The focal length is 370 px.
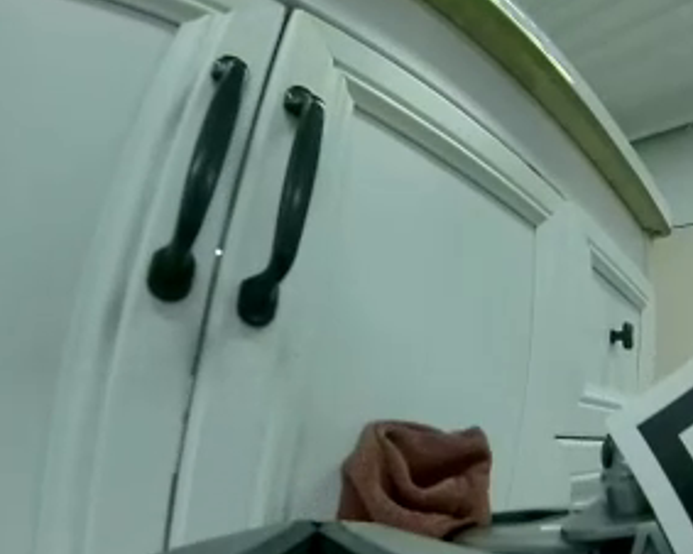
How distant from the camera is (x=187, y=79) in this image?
159 mm

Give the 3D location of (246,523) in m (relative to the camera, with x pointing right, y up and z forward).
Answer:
(-0.042, -0.105, 0.132)

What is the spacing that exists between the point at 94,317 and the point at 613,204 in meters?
0.56

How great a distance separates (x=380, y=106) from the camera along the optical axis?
22.4 centimetres

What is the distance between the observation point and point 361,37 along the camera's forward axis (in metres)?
0.23

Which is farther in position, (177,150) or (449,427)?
(449,427)

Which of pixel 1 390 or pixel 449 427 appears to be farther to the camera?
pixel 449 427

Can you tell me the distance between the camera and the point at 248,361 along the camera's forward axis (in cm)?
14.8

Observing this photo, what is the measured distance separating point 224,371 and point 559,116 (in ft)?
1.36

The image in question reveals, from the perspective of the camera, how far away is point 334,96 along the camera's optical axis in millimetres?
203

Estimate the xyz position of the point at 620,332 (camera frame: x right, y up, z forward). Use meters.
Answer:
(0.312, -0.052, 0.371)

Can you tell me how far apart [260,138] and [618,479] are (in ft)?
0.66

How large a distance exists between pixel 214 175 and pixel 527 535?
17.0cm

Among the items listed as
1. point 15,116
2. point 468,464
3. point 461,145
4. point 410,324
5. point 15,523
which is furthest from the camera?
point 461,145

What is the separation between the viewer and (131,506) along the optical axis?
0.363ft

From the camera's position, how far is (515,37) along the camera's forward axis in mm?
297

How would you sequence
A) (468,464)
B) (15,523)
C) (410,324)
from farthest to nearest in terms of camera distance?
(410,324) → (468,464) → (15,523)

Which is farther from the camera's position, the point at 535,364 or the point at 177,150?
the point at 535,364

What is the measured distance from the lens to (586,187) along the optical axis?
0.39 m

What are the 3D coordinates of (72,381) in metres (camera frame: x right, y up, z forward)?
(-0.101, -0.036, 0.111)

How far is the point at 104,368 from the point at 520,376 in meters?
0.27

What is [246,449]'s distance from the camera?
0.459ft

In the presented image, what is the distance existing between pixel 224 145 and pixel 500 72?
0.30m
